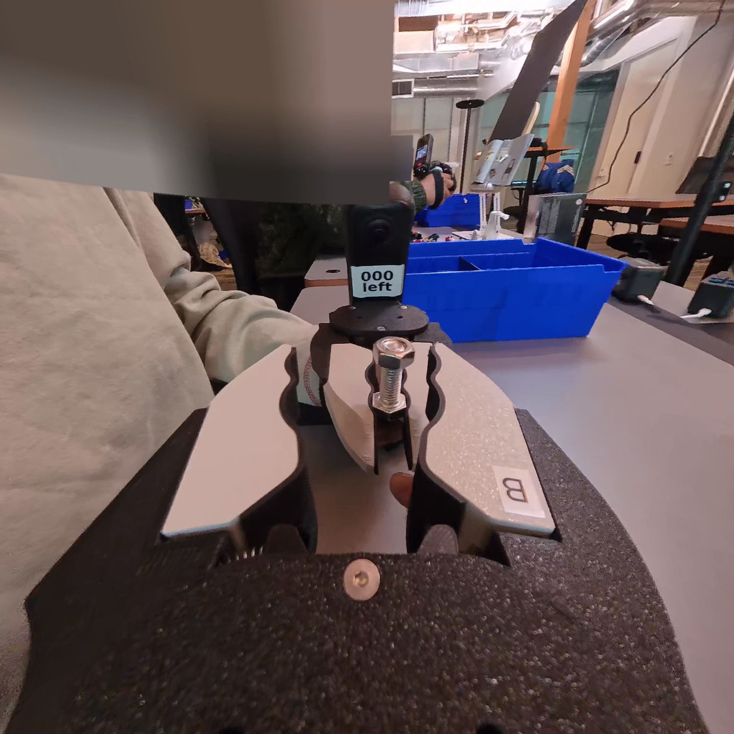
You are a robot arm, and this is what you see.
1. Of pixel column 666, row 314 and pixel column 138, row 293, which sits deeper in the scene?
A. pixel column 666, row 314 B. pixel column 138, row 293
A. pixel column 666, row 314
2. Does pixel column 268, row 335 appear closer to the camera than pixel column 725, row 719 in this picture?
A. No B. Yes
A. No
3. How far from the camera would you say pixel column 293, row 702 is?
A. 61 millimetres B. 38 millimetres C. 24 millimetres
B. 38 millimetres
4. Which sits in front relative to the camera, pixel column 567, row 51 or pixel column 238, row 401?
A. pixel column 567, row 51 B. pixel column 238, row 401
B. pixel column 238, row 401
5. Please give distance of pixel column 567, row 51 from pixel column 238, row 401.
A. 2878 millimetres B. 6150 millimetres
B. 6150 millimetres
